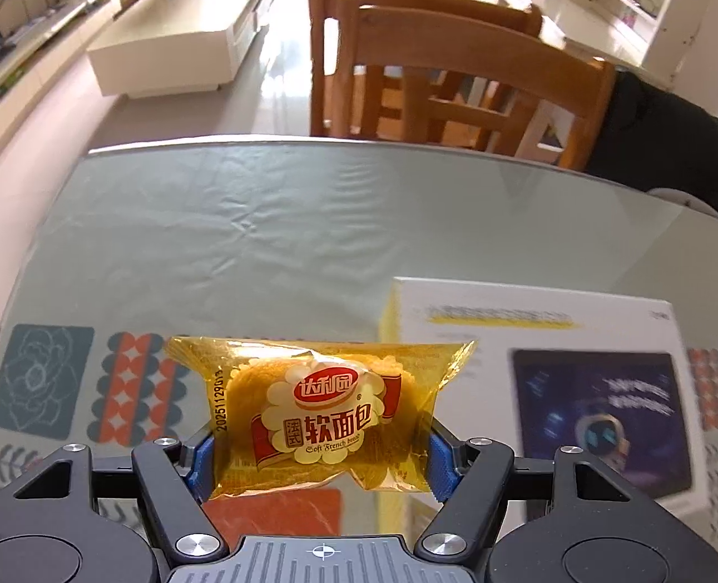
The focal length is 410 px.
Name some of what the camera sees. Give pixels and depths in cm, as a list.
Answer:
- yellow soft French bread packet [320, 419]: 10.6 cm

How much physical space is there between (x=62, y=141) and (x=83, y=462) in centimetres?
213.4

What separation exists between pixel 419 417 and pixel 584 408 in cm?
17.9

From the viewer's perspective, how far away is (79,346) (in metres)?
0.290

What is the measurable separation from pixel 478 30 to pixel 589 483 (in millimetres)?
575

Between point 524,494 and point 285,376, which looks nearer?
point 524,494

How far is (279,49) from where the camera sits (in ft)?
6.531

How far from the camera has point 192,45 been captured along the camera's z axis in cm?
147.5

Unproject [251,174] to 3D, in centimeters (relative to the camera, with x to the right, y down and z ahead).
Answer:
(-10.8, -12.2, 40.5)

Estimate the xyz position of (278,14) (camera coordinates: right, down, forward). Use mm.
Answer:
(-484, -1866, 2294)

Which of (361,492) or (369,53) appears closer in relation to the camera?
(361,492)

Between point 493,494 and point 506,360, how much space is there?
186mm

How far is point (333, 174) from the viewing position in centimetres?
41.4

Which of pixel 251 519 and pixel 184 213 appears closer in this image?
pixel 251 519

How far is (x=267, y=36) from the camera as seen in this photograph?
208.0 cm

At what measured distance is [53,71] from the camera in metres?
1.769

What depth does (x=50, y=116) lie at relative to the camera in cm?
165.1

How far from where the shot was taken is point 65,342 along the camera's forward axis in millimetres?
290
